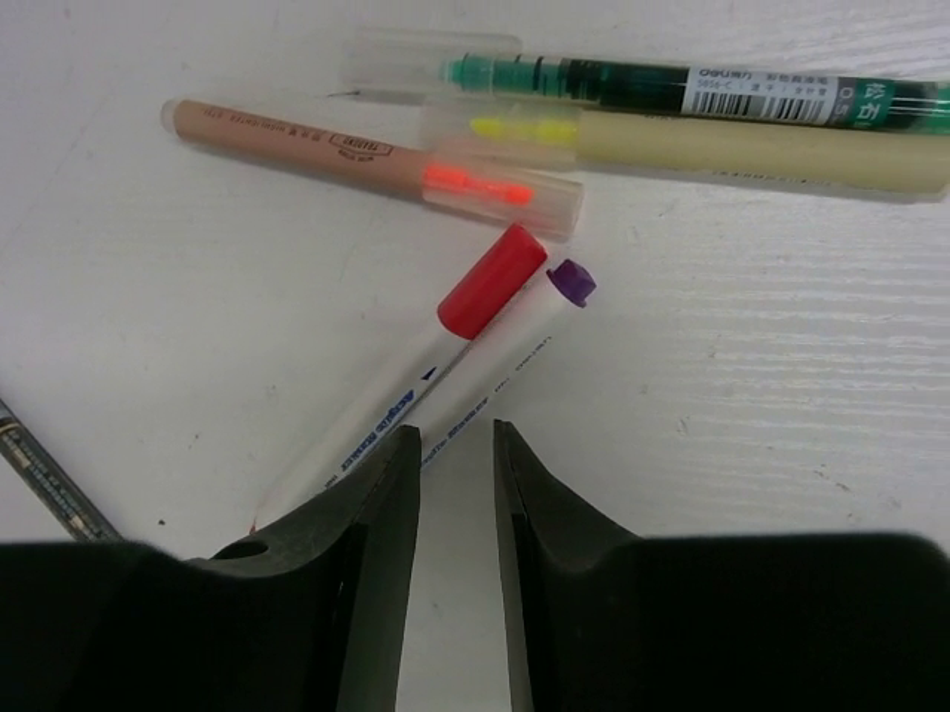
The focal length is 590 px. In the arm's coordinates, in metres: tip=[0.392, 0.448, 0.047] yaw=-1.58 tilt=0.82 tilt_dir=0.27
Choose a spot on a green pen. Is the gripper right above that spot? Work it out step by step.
Green pen: pixel (391, 60)
Going straight down, the gripper lands at: (468, 428)
Error right in the picture ~ -0.018 m
Error up in the picture ~ 0.096 m
Picture right, in the arm's axes = (cos(yaw), sin(yaw)) = (cos(-1.58), sin(-1.58)) = (-0.009, -1.000)
Picture up, in the arm's axes = (-sin(yaw), cos(yaw)) = (1.000, -0.009)
Move = error right * picture right + error up * picture up = -0.018 * (-0.009, -1.000) + 0.096 * (1.000, -0.009) = (0.096, 0.017) m
Target = tip + move = (0.392, 0.448) + (0.096, 0.017) = (0.488, 0.465) m
Length of the move = sqrt(0.096**2 + 0.017**2) = 0.097 m
Lined up (within 0.02 m)? 0.097 >= 0.02, so no
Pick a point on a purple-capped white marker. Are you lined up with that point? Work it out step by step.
Purple-capped white marker: pixel (520, 334)
Going straight down, the gripper lands at: (468, 428)
Error right in the picture ~ 0.016 m
Error up in the picture ~ 0.025 m
Picture right, in the arm's axes = (cos(yaw), sin(yaw)) = (cos(-1.58), sin(-1.58)) = (-0.009, -1.000)
Picture up, in the arm's axes = (-sin(yaw), cos(yaw)) = (1.000, -0.009)
Move = error right * picture right + error up * picture up = 0.016 * (-0.009, -1.000) + 0.025 * (1.000, -0.009) = (0.025, -0.016) m
Target = tip + move = (0.392, 0.448) + (0.025, -0.016) = (0.417, 0.432) m
Length of the move = sqrt(0.025**2 + (-0.016)**2) = 0.030 m
Lined up (within 0.02 m)? 0.030 >= 0.02, so no
